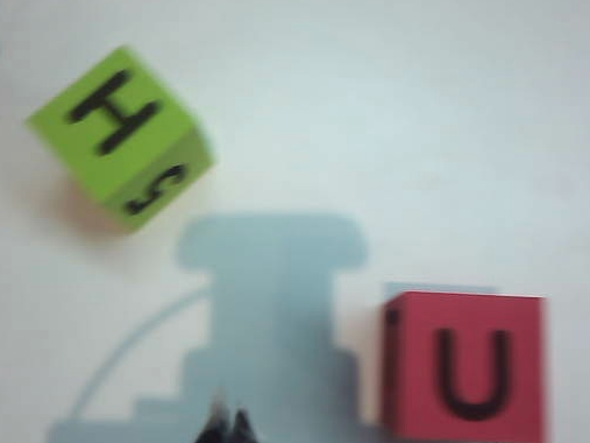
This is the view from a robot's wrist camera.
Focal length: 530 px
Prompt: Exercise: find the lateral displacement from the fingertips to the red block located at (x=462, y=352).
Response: right 7.3 centimeters

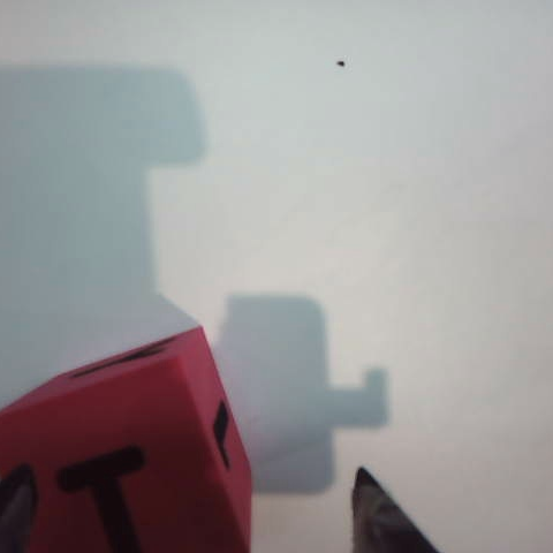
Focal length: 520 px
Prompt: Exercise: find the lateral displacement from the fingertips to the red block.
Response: left 1.6 centimeters

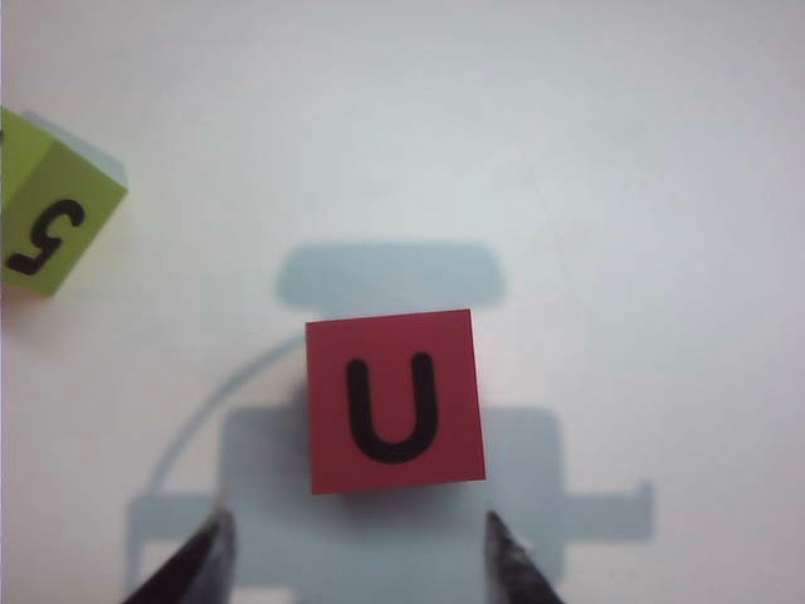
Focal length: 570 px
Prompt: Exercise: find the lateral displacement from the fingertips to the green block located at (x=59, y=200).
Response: left 12.0 centimeters

